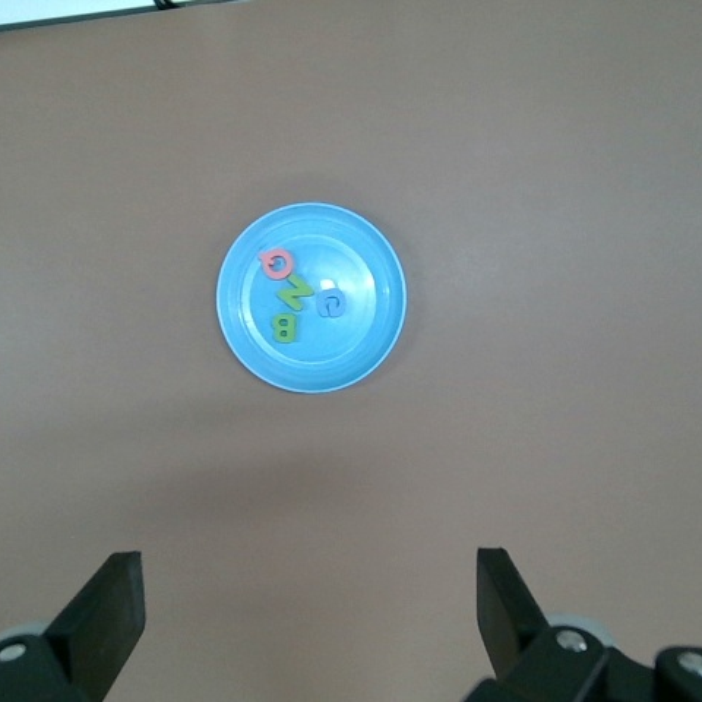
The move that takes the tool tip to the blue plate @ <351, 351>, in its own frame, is 2.0 cm to the right, 1.0 cm up and 44.5 cm forward.
